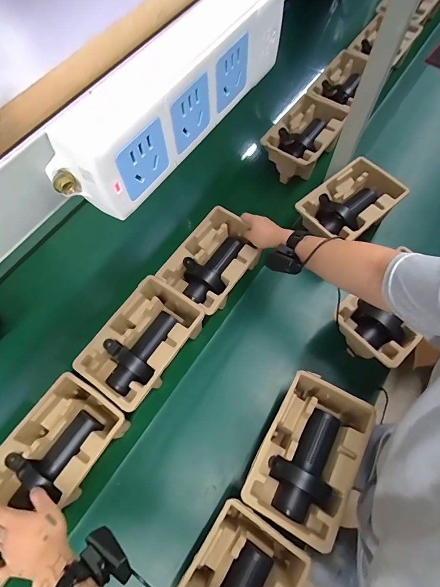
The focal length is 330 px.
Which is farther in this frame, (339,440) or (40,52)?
(339,440)

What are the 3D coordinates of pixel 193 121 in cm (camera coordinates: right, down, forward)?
(-1.5, -10.2, 19.4)

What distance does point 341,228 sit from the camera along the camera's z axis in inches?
28.12

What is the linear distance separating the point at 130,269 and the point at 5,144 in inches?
53.28

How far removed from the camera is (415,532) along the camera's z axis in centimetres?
26.7

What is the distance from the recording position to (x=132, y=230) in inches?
53.52

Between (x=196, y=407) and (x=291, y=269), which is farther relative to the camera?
(x=196, y=407)

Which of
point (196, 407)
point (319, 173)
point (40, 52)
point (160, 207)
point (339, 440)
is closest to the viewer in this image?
point (40, 52)

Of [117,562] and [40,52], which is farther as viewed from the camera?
[117,562]

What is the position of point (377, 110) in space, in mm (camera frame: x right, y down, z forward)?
(595, -692, 1245)

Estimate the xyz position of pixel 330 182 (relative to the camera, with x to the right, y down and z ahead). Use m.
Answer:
(0.250, -0.251, 0.742)

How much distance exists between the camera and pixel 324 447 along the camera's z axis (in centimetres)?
55.0

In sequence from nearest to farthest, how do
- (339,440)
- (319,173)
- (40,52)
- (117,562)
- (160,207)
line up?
(40,52) → (117,562) → (339,440) → (319,173) → (160,207)

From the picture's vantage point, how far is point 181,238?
145.2cm

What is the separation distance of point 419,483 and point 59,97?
38.9 centimetres

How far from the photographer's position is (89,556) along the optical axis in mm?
395

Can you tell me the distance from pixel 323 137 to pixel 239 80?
0.681 metres

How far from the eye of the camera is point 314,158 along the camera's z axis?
784 millimetres

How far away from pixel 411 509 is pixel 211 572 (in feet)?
1.186

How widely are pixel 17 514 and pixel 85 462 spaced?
0.105 metres

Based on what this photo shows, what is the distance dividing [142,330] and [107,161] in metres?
0.526

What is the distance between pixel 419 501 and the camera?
0.283 meters

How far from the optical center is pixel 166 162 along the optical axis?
19.3cm
